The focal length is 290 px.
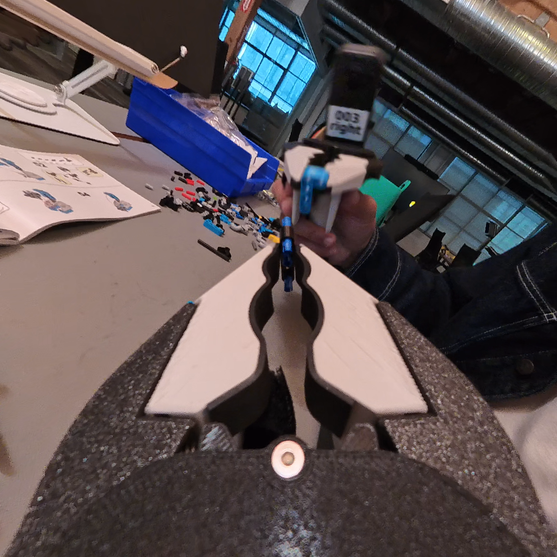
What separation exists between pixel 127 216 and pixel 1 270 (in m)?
0.147

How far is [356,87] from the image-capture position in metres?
0.262

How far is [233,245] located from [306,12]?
627.2cm

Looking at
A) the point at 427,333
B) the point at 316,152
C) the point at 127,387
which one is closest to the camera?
the point at 127,387

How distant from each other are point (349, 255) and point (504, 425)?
237mm

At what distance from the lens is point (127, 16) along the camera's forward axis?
1.268 ft

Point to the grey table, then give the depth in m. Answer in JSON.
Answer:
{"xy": [98, 283], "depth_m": 0.237}

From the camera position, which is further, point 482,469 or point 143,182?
point 143,182

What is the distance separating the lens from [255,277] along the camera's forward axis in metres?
0.107

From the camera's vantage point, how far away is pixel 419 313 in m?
0.398

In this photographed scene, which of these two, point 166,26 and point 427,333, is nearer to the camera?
point 427,333

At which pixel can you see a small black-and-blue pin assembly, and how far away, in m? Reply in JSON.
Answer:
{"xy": [286, 253], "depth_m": 0.133}

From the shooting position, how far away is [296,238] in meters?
0.298

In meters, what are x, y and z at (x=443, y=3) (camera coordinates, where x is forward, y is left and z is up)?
(2.630, -1.587, 2.651)

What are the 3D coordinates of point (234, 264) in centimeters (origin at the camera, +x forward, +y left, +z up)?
(38.7, 5.8, 2.0)

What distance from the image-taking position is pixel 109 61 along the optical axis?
0.396 metres

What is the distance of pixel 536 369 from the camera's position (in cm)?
28.5

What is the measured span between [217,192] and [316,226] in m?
0.359

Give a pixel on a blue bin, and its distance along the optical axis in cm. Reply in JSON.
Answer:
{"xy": [197, 142], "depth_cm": 56.9}

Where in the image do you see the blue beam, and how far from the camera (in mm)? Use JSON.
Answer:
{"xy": [310, 187], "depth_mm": 174}

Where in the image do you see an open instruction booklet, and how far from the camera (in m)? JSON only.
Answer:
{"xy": [35, 183], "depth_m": 0.271}

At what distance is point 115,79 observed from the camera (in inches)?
149.14
